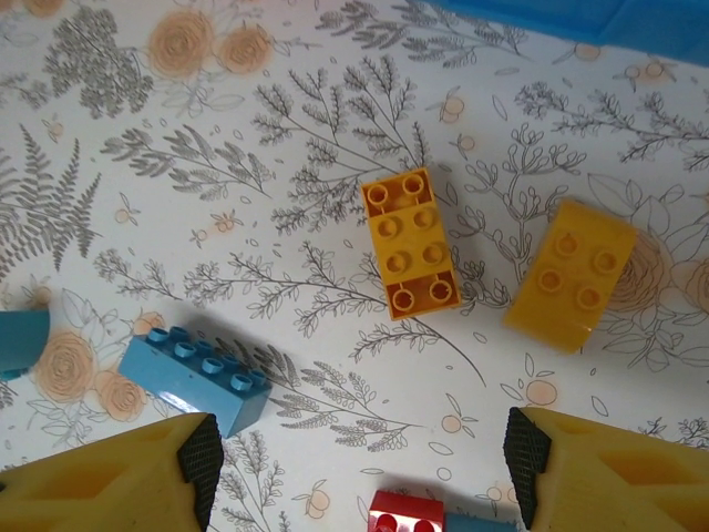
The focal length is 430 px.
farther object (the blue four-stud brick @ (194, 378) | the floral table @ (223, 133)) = floral table
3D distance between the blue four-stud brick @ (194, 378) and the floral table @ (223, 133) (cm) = 13
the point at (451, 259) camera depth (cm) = 21
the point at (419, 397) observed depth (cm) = 20
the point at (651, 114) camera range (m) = 0.19
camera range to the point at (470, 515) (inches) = 8
